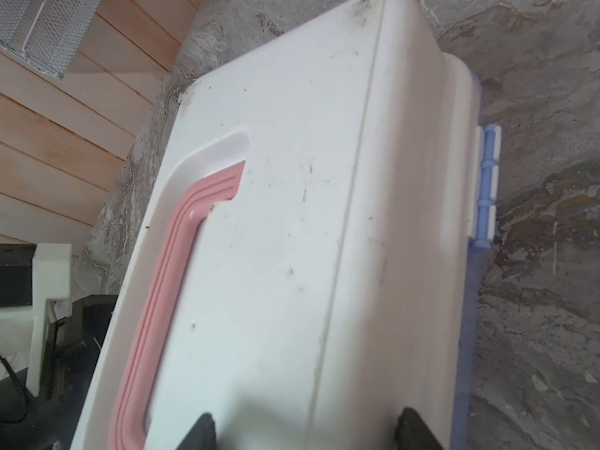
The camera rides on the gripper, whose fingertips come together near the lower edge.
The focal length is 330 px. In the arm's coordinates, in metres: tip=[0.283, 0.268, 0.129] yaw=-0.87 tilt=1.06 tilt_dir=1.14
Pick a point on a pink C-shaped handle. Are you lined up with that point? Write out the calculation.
Pink C-shaped handle: at (215, 188)
Going straight down, the gripper lands at: (296, 431)
Gap right in the image ≈ -0.039 m
Gap up in the image ≈ 0.089 m
Image right, in the arm's axes = (cos(yaw), sin(yaw)) = (cos(-0.87), sin(-0.87)) = (0.645, -0.764)
Image up, in the arm's axes = (-sin(yaw), cos(yaw)) = (0.764, 0.645)
Move = gap right * image right + gap up * image up = -0.039 * (0.645, -0.764) + 0.089 * (0.764, 0.645) = (0.043, 0.087) m
Target = tip + move = (0.283, 0.268) + (0.043, 0.087) = (0.326, 0.355) m
Distance to move = sqrt(0.043^2 + 0.087^2) = 0.097 m
Lined up (within 0.02 m)? 0.097 >= 0.02, so no
